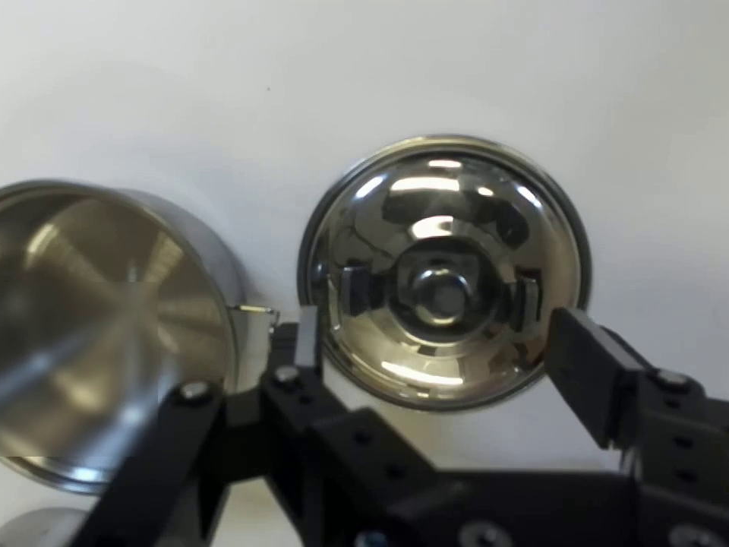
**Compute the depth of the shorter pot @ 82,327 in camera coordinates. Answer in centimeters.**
18.7 cm

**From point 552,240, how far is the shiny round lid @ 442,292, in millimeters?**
38 mm

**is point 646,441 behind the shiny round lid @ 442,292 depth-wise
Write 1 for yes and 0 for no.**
0

